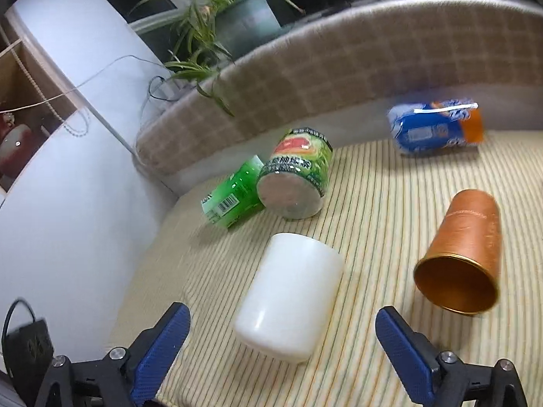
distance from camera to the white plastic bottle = 17.0 cm
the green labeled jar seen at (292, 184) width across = 7.3 cm
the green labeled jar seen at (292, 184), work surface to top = 8.3 cm
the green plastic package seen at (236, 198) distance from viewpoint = 33.6 cm
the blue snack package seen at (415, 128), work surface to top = 6.3 cm
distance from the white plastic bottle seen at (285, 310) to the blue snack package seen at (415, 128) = 24.3 cm
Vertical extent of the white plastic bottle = 7.0 cm
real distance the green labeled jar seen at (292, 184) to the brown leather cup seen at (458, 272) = 18.7 cm
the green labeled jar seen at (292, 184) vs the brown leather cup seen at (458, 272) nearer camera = the brown leather cup
